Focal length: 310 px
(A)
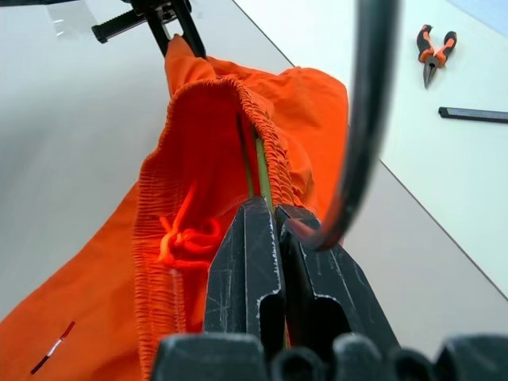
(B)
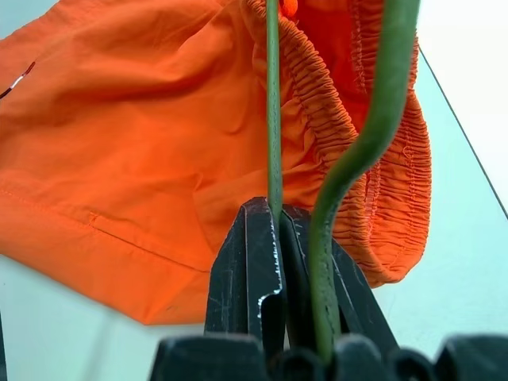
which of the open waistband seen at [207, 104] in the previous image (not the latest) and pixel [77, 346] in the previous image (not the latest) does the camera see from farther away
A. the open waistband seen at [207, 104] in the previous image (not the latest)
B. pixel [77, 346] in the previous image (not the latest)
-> B
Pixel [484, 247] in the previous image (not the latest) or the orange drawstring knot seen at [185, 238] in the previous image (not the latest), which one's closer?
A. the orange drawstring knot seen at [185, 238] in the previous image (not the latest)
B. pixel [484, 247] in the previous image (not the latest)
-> A
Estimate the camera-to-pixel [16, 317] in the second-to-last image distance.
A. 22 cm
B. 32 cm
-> A
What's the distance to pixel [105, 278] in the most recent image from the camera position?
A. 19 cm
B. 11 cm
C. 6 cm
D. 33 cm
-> A
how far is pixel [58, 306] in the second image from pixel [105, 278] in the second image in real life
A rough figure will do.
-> 4 cm
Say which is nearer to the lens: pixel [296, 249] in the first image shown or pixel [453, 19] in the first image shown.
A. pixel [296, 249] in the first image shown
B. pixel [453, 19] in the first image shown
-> A
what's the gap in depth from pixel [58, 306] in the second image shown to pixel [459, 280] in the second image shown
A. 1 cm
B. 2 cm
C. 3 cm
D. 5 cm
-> D
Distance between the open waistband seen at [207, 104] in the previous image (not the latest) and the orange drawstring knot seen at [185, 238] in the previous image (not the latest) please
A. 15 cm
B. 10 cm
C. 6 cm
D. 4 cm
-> C
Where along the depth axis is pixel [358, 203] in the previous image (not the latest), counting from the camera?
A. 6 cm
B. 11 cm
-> A
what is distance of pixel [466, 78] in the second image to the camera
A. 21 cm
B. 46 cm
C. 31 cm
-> C
